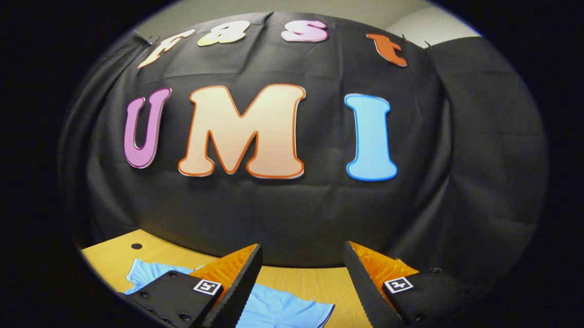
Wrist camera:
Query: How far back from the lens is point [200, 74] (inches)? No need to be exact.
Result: 16 in
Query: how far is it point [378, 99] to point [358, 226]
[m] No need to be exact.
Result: 0.46 m
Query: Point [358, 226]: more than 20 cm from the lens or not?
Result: Yep
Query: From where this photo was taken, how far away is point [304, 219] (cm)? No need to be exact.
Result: 42 cm
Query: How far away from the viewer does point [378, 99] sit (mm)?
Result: 438 mm
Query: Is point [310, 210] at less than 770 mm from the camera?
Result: Yep
